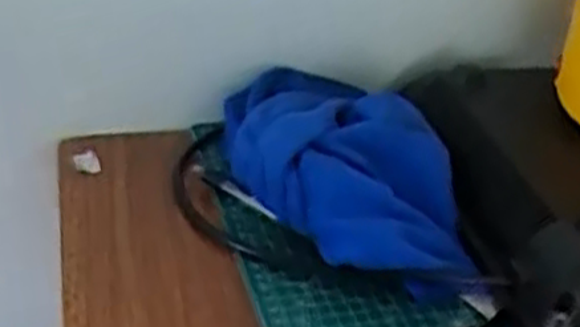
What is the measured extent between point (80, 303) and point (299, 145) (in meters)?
0.17

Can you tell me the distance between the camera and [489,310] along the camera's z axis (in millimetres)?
563

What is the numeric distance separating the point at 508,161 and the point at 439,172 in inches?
2.73

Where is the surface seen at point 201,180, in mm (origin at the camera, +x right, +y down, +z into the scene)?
(-62, 12, 656)

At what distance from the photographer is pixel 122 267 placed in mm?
569

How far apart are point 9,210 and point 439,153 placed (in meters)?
0.43

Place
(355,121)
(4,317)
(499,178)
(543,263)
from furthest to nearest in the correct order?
1. (4,317)
2. (499,178)
3. (355,121)
4. (543,263)

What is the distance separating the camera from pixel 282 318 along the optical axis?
555 mm

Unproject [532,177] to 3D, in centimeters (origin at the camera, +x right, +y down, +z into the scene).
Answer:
(16.8, 0.9, 65.7)

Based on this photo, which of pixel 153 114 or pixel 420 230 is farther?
pixel 153 114

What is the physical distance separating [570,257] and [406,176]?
0.424 feet

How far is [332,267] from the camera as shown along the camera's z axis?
1.877 feet

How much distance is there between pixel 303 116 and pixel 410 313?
0.14m

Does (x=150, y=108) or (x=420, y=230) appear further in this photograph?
(x=150, y=108)

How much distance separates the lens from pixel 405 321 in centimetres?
56.2

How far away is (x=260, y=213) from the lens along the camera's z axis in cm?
63.5

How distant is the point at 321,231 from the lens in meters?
0.58

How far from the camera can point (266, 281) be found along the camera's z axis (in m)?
0.57

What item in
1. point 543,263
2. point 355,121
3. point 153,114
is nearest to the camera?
point 543,263

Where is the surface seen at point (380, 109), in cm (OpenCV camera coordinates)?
(5.8, -3.4, 60.3)

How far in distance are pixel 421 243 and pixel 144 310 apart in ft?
0.57

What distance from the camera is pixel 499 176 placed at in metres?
0.69

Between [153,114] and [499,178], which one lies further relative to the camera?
[153,114]
